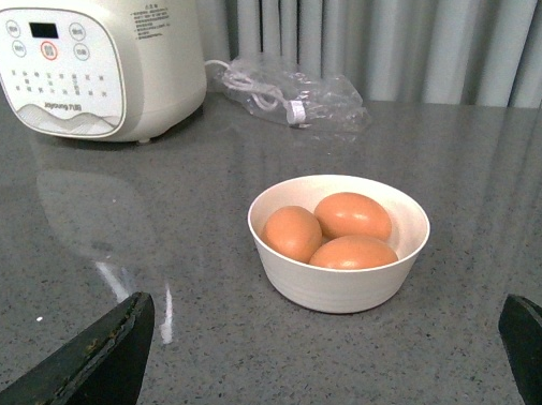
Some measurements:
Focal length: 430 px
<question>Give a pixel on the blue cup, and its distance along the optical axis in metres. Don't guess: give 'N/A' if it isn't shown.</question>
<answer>N/A</answer>
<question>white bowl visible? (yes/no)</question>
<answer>Yes.</answer>
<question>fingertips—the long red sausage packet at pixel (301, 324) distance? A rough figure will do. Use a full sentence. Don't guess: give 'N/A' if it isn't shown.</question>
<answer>N/A</answer>
